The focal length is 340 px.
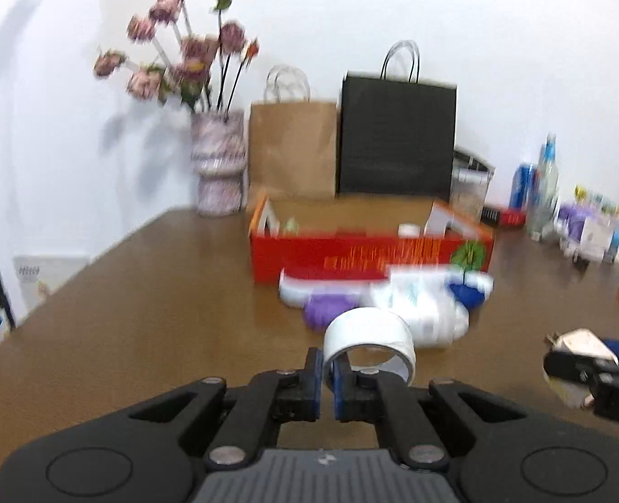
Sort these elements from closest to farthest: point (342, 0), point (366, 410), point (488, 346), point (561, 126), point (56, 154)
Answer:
point (366, 410)
point (488, 346)
point (342, 0)
point (561, 126)
point (56, 154)

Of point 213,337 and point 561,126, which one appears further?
point 561,126

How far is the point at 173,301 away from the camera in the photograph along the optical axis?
38.1 centimetres

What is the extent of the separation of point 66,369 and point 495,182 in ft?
3.243

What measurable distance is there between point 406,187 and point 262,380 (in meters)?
0.699

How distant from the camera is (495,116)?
2.492ft

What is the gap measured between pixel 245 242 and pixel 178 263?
5.24 inches

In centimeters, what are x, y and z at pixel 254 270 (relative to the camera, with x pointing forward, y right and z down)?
(41.8, -6.9, 2.3)

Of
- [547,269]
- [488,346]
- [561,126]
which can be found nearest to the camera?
[488,346]

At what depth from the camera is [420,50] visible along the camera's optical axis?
71.4cm

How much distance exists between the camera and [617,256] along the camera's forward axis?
560 millimetres

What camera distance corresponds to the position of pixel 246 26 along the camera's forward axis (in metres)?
0.706

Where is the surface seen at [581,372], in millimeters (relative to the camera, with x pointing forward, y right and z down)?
(137, 153, 66)

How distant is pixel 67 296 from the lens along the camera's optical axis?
37.9 cm

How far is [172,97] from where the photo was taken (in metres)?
0.774

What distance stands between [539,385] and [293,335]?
9.59 inches

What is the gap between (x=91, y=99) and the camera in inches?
30.10

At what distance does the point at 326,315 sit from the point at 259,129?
579 mm

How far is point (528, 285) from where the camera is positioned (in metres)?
0.441

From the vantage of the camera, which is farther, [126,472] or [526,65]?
[526,65]

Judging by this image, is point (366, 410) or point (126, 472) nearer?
point (126, 472)

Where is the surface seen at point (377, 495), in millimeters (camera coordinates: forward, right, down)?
(45, 11, 41)

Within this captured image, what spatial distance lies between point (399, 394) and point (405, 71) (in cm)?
84.2
